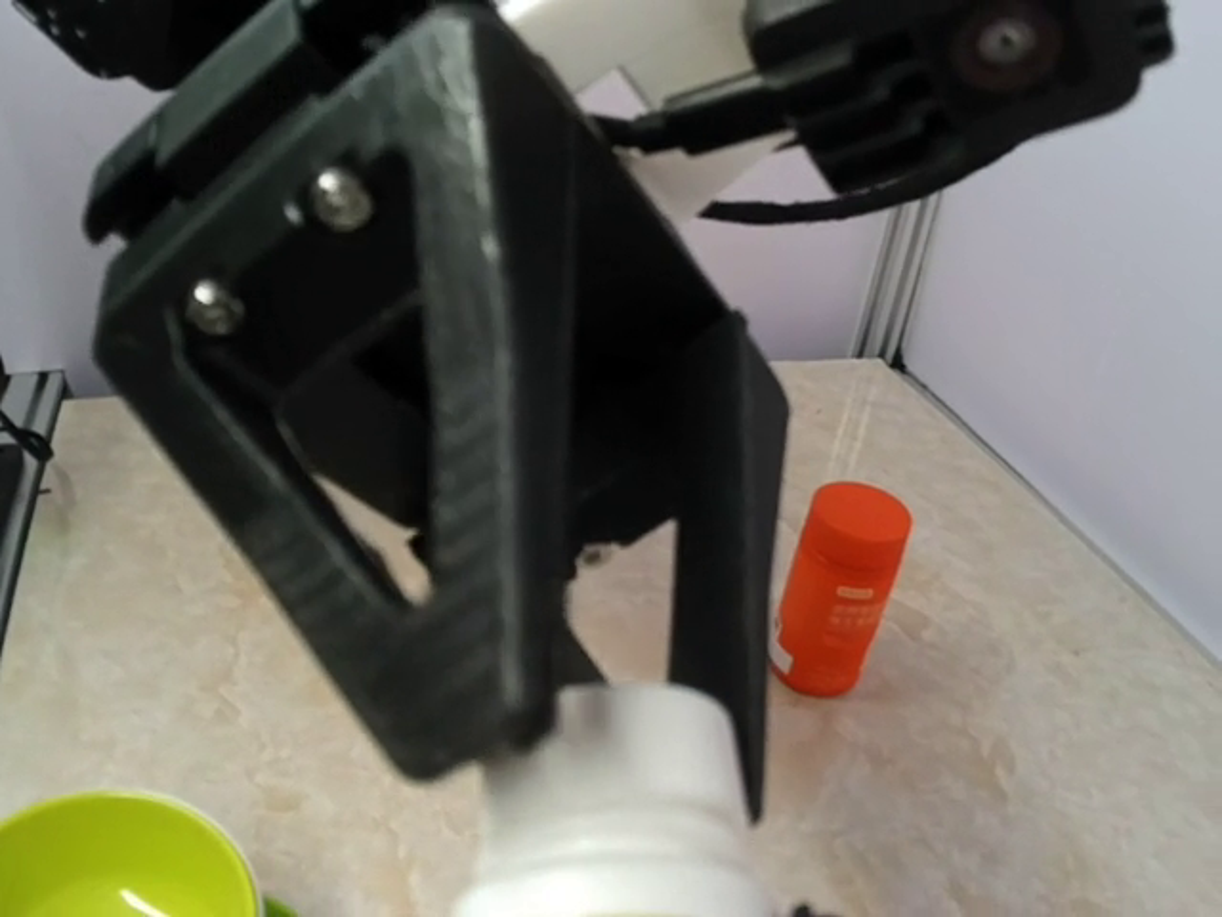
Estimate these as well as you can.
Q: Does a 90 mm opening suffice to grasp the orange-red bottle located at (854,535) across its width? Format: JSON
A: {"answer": true}
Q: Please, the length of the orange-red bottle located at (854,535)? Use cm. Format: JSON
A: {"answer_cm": 11.6}
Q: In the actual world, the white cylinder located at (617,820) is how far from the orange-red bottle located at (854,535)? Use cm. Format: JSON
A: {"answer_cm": 39.2}
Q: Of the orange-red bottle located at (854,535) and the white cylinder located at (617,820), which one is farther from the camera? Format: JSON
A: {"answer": "orange-red bottle"}
